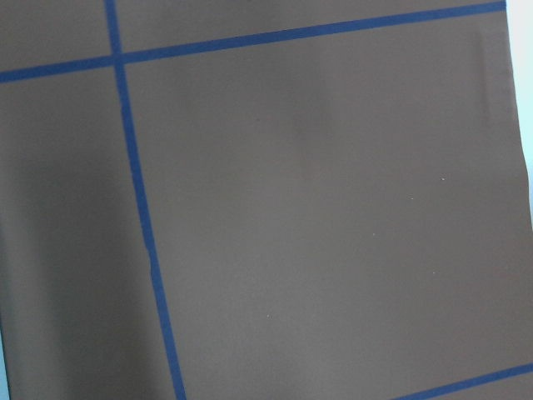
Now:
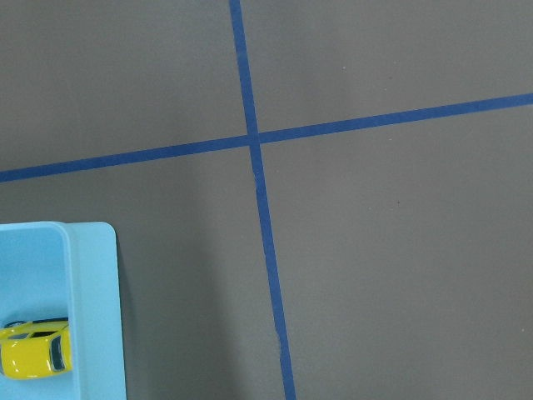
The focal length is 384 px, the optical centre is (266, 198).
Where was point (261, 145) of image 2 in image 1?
[126, 66]
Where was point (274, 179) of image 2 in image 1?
[138, 101]
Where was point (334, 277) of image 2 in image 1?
[200, 193]
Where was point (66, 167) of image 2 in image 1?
out of view
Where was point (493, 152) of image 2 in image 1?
[343, 72]
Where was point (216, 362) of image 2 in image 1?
[90, 280]
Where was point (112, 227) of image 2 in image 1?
out of view
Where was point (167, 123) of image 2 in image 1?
[27, 48]
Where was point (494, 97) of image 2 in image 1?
[342, 22]
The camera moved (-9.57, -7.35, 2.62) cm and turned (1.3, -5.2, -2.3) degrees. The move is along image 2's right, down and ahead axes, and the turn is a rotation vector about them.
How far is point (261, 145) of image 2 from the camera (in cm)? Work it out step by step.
Same point in image 1: (126, 66)
Lens distortion: small
Corrected for the turn = (126, 66) rotated by (-1.3, 5.2, 2.3) degrees = (170, 75)
Shift in x = 170 - 261 = -91 px
Pixels from centre = 170 - 266 = -96 px
Depth = (focal length * move right - pixels from centre * move ahead) / shift = (384 * (-9.57) - (-96) * 2.62) / (-91) = (-3674.88 - (-251.52)) / (-91) = -3423.36 / (-91) = 37.6 cm
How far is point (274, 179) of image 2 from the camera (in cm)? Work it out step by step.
Same point in image 1: (138, 101)
Lens distortion: small
Corrected for the turn = (138, 101) rotated by (-1.3, 5.2, 2.3) degrees = (180, 108)
Shift in x = 180 - 274 = -94 px
Pixels from centre = 180 - 266 = -86 px
Depth = (focal length * move right - pixels from centre * move ahead) / shift = (384 * (-9.57) - (-86) * 2.62) / (-94) = (-3674.88 - (-225.32)) / (-94) = -3449.56 / (-94) = 36.7 cm
